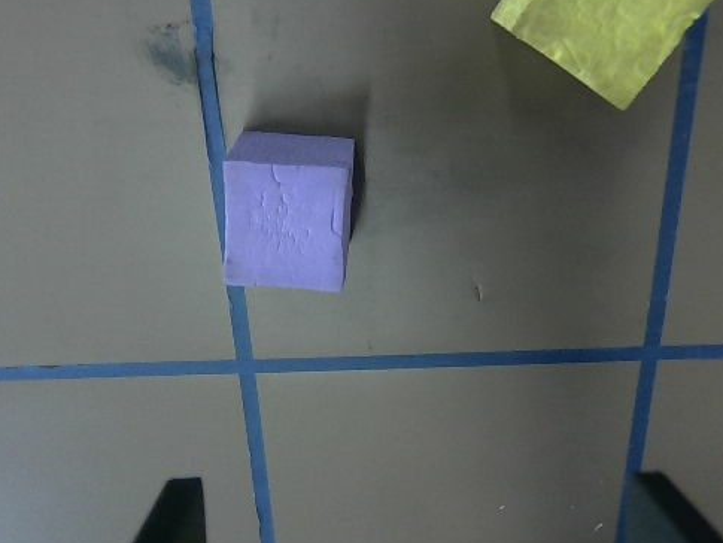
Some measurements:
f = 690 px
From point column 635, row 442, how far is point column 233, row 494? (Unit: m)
My estimate is 0.261 m.
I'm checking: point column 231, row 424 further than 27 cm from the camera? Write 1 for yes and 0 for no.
1
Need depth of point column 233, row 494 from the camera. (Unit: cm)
Its depth is about 46.2 cm.
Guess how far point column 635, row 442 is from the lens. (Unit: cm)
44.0 cm, roughly.
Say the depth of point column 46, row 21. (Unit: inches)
Approximately 13.0 in.
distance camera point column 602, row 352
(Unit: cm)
About 41.1 cm from the camera.
